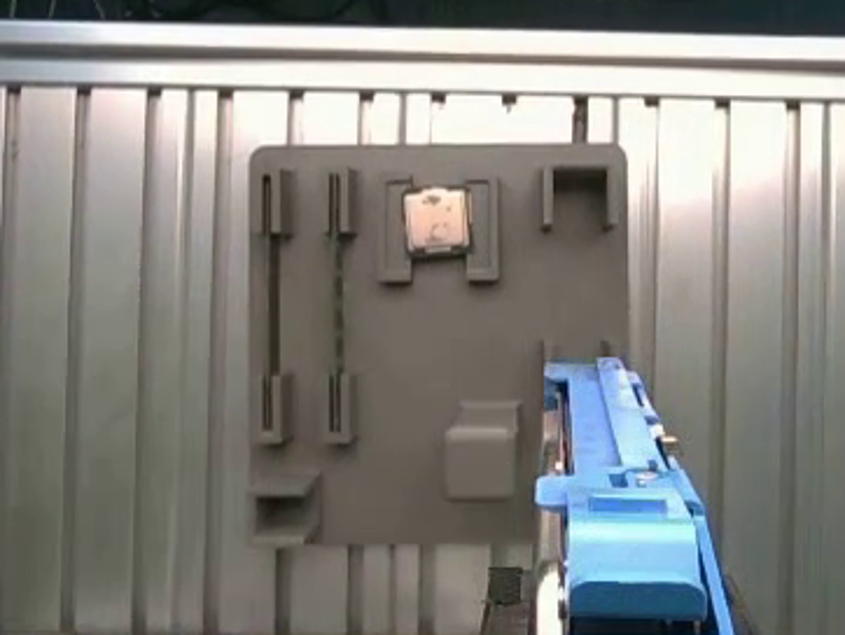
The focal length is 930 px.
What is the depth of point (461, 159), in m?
0.505
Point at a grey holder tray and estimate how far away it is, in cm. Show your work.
Location: (421, 274)
Endpoints: (438, 148), (438, 542)
Apparent span = 542 − 148 = 394 px
True span ≈ 21.5 cm
Distance = focal length × true span ÷ apparent span = 930 × 21.5 ÷ 394 = 50.7 cm
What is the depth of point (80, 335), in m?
0.512
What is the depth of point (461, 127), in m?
0.517
